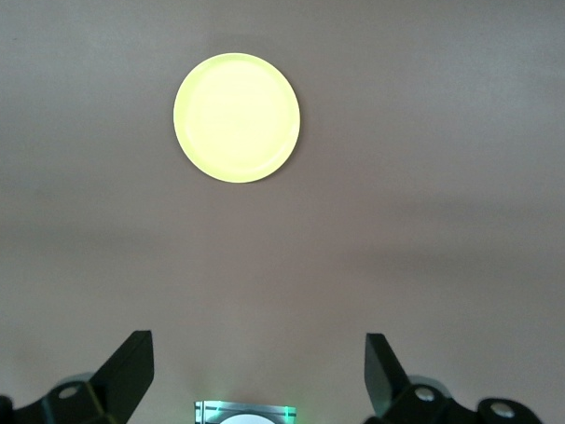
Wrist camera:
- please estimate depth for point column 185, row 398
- 0.685 m
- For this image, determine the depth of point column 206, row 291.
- 0.622 m
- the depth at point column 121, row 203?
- 0.583 m
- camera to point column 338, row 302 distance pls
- 0.620 m
